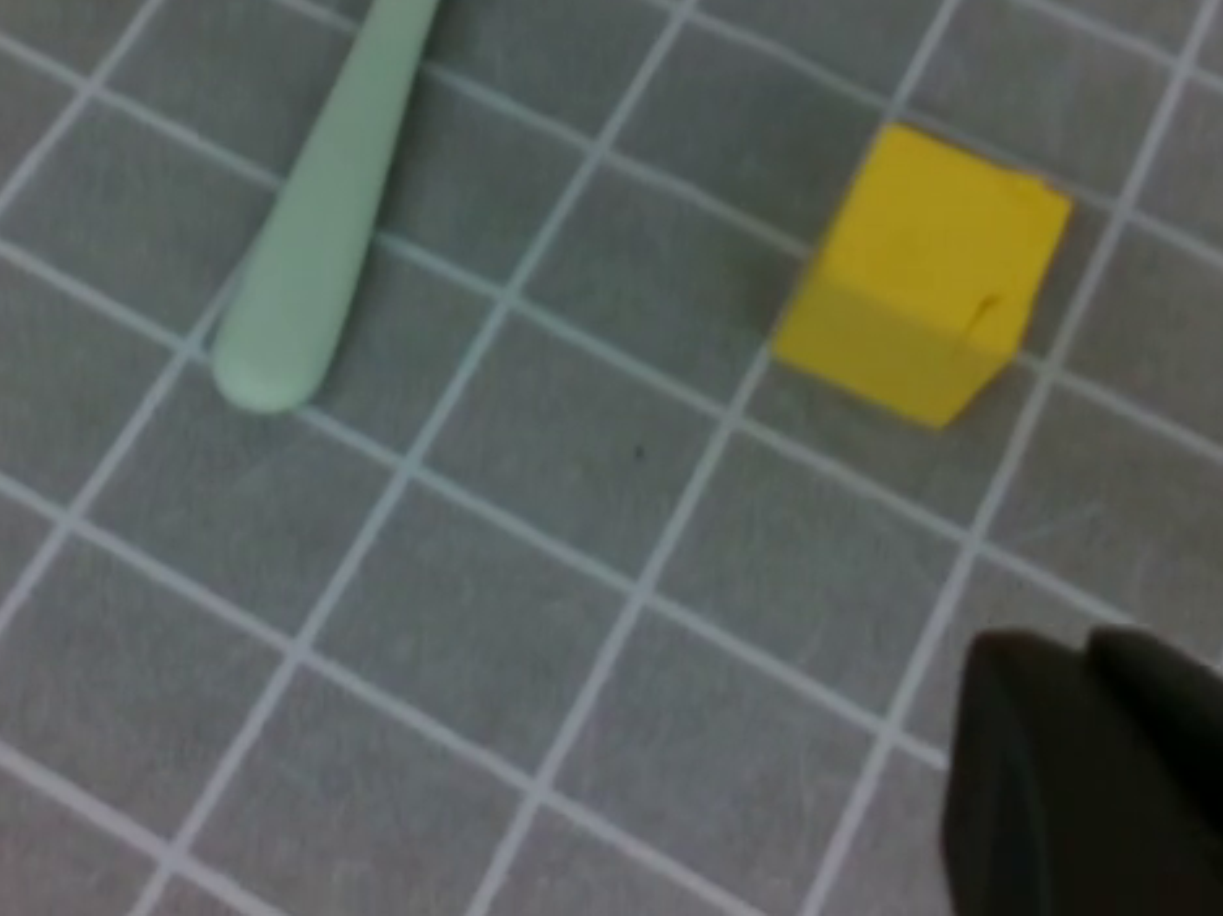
Prompt: Is the pixel column number of the yellow cube seen at x=913, y=301 higher than that of the image's centre column?
(A) yes
(B) no
Response: (A) yes

Prompt: Which thirds line would the yellow cube seen at x=913, y=301 have to cross the centre of the frame to reach: right or left?
(A) right
(B) left
Response: (B) left

